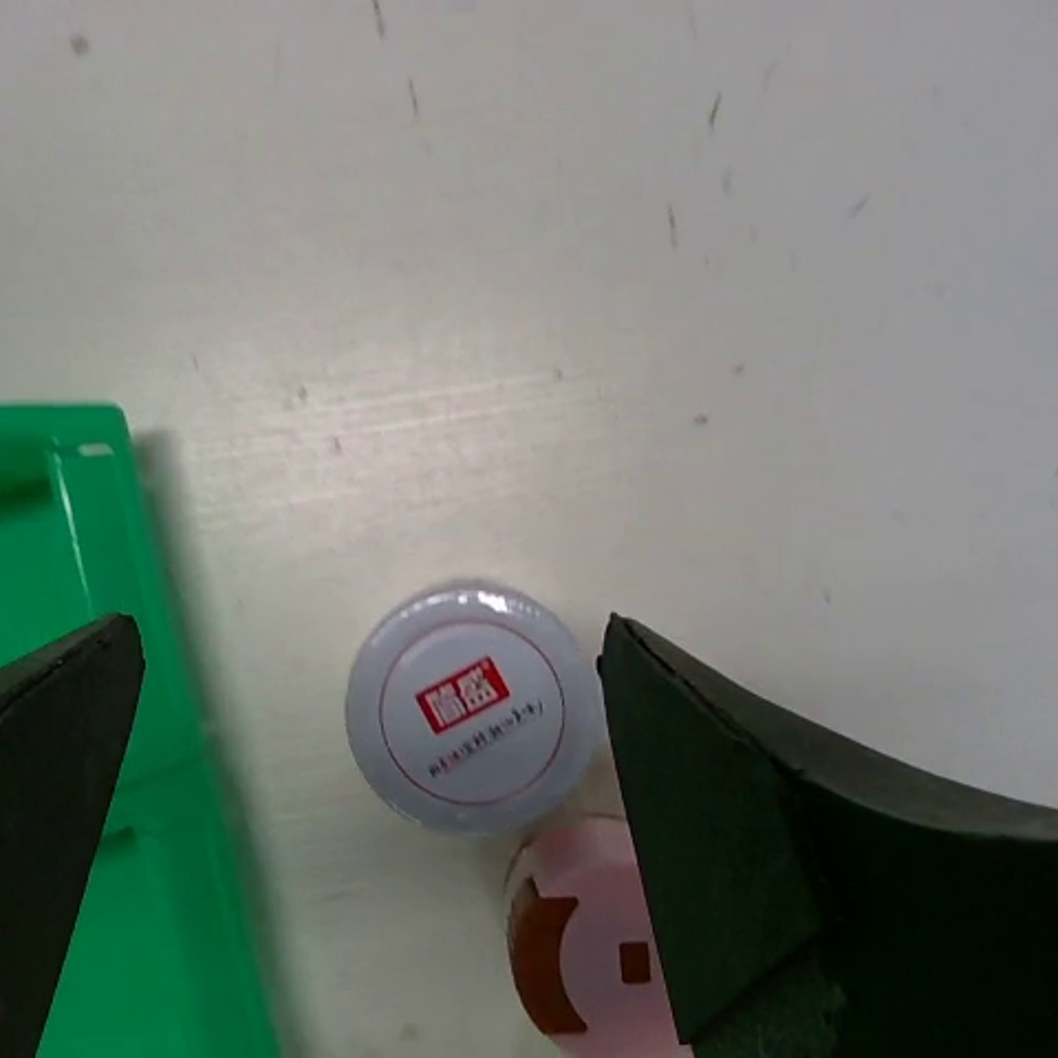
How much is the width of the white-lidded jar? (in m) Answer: 0.061
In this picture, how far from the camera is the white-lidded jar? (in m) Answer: 0.207
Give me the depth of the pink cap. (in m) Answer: 0.193
